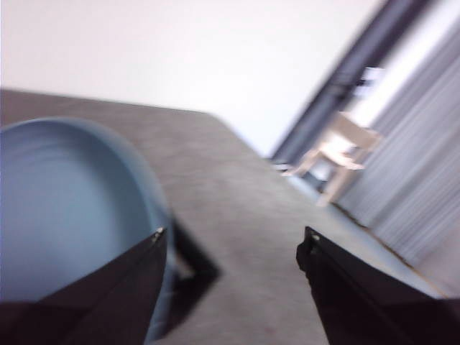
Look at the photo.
Input: How far forward along the tool axis does the blue plate seen at (65, 208) sit relative to the gripper's fingertips? A rough figure will do. Reply in plain English.
Output: That'd be 10 centimeters.
Input: In the left-right direction, how far is the blue plate seen at (65, 208) from the fingers? A rough figure will do. Reply in plain English.
Output: For the blue plate seen at (65, 208): 12 centimeters left.
